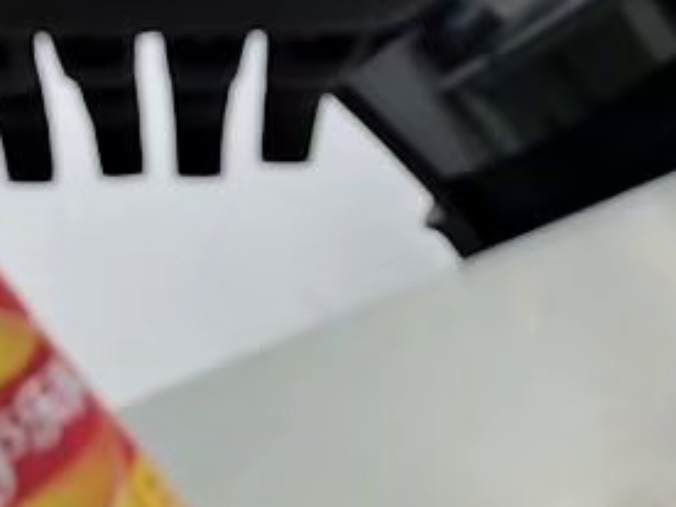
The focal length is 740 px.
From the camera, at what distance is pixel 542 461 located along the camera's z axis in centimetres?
31.8

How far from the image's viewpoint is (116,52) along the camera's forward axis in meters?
0.10

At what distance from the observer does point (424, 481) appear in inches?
13.63

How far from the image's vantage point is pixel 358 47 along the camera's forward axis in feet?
0.34

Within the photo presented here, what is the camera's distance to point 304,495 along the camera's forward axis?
391mm

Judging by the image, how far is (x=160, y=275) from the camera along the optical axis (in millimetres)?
874

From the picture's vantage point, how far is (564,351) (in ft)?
1.24

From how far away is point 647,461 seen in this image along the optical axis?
0.29 meters
